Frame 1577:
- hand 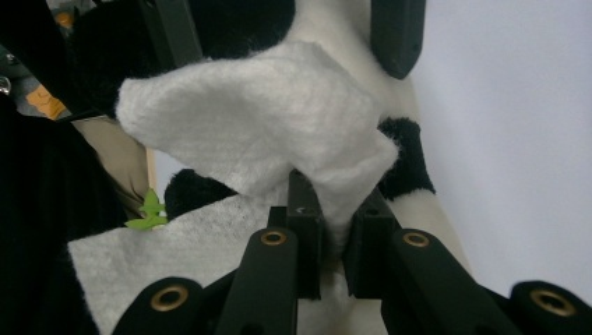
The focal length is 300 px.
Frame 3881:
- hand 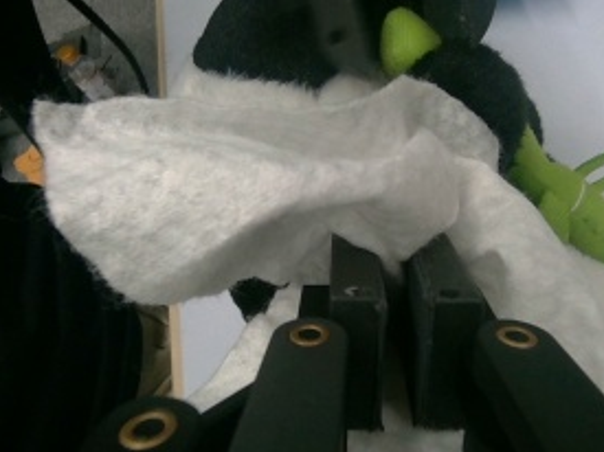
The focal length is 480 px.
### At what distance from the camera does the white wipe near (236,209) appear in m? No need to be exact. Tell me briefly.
It's roughly 0.07 meters from the lens.

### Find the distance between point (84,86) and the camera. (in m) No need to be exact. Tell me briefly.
Maybe 1.16 meters.

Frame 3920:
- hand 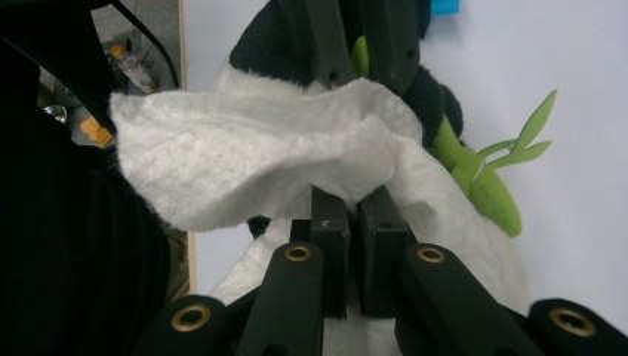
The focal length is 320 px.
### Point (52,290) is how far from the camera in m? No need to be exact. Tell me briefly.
It's roughly 0.26 meters from the lens.

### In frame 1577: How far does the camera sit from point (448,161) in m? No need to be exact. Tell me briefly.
Approximately 0.23 meters.

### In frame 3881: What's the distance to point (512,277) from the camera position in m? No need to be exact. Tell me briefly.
Its depth is about 0.08 meters.

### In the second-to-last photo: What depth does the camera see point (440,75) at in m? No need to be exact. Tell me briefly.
Somewhere near 0.10 meters.

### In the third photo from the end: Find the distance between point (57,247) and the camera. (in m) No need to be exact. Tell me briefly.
Around 0.27 meters.

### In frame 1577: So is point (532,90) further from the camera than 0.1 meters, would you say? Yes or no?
yes

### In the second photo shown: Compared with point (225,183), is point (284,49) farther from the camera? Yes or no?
yes

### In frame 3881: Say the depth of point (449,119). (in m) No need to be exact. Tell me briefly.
0.09 meters or so.

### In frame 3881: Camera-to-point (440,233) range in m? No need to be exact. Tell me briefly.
0.09 meters or so.

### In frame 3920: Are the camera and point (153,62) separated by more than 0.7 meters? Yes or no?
yes

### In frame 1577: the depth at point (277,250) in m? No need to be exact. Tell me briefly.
0.07 meters, roughly.

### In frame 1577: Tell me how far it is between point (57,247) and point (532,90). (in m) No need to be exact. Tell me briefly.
I get 0.43 meters.

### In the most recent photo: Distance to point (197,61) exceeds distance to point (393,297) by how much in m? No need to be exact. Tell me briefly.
Looks like 0.24 meters.

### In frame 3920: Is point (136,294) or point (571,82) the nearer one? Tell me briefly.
That's point (571,82).

